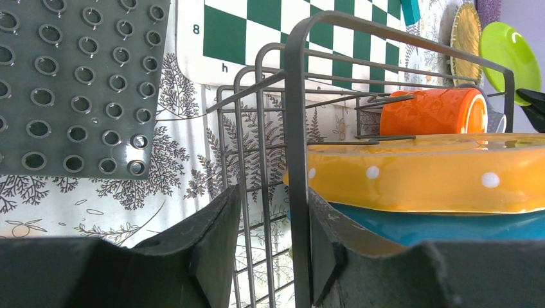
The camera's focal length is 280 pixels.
- i need the depth for the yellow-orange plate at 468,173
a) 0.12 meters b) 0.19 meters
- a
- What's the lateral misalignment of the chessboard at 225,29 relative to the jaws?
a) 0.03 meters to the left b) 0.03 meters to the right
- a
- Follow the gripper's pointing line: does it get within 0.03 meters of the dish rack at 292,106?
a) No b) Yes
- a
- Which direction and how far sideways to align the fingertips with the yellow-orange plate at 468,173?
a) 0.09 meters to the left b) 0.09 meters to the right
- b
